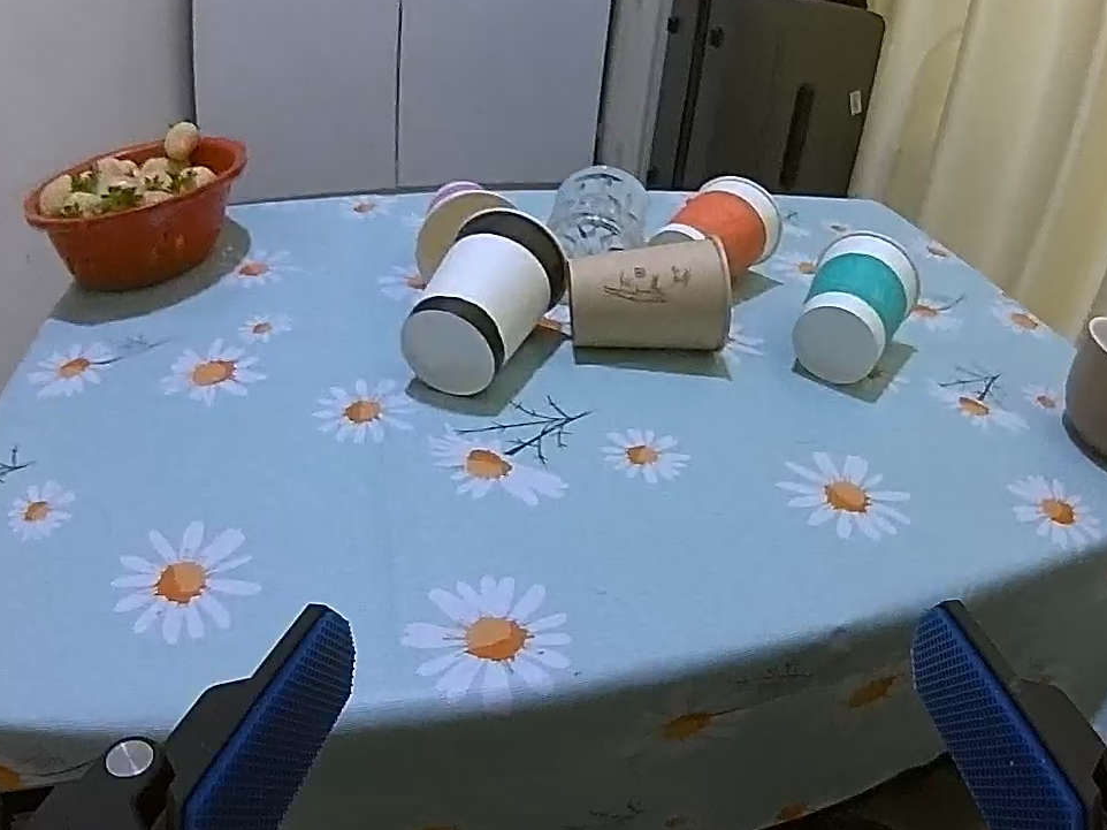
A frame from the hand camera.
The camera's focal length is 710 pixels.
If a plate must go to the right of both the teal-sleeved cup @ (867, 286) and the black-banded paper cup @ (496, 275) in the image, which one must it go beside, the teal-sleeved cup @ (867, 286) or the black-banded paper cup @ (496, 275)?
the teal-sleeved cup
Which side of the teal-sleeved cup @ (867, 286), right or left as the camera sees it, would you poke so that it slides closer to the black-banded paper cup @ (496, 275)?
right
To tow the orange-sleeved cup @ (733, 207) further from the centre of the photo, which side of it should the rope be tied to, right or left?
right
